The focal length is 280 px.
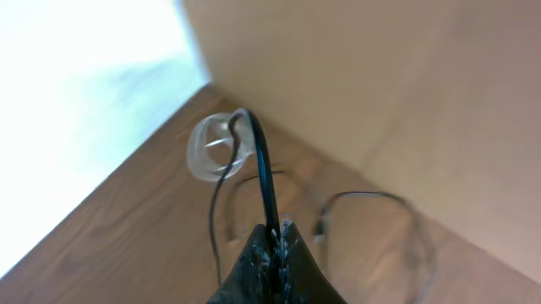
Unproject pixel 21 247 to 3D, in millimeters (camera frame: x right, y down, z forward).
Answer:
(-440, 174, 486)

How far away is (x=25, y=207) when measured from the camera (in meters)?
0.45

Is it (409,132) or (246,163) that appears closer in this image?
(409,132)

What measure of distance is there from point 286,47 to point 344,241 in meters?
0.34

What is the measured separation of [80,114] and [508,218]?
666mm

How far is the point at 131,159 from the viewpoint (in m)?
0.58

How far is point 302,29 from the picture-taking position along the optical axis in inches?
14.29

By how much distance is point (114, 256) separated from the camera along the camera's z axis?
0.49m

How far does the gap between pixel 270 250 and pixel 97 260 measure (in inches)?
21.47

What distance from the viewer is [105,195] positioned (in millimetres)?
548

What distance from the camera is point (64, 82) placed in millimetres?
401

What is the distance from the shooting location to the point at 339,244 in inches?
19.00

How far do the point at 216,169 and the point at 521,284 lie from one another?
55.8 centimetres

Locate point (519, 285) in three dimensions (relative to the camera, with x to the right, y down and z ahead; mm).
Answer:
(407, 217, 441)

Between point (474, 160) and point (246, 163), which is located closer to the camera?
point (474, 160)

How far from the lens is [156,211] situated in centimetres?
52.7

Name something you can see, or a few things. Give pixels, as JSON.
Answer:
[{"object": "black cable", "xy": [265, 172]}, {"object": "thinner dark cable", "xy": [364, 193]}]

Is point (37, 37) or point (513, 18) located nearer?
point (513, 18)
